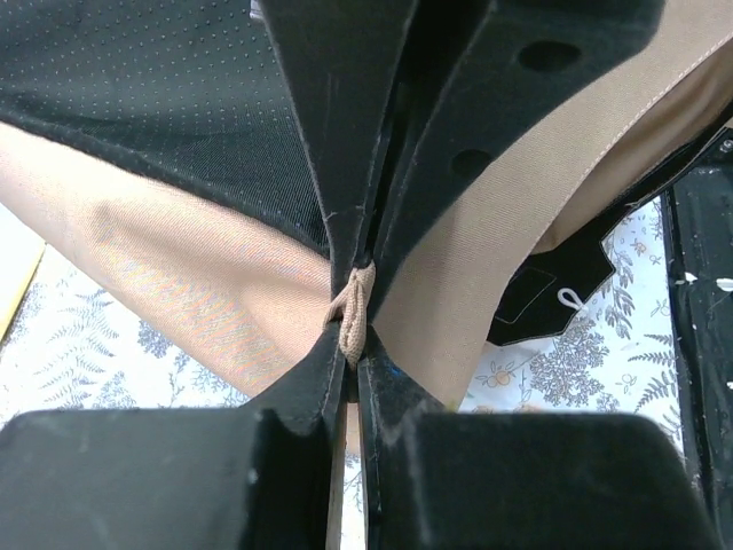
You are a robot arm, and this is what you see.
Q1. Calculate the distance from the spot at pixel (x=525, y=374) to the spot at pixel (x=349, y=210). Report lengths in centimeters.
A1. 33.9 cm or so.

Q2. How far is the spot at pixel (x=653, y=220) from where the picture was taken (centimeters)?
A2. Estimated at 42.9 cm.

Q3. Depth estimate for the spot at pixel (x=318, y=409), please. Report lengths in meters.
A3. 0.077 m or so.

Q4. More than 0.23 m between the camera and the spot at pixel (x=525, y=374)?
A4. yes

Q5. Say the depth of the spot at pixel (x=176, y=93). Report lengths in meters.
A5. Depth: 0.210 m.

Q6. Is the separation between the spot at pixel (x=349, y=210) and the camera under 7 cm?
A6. no

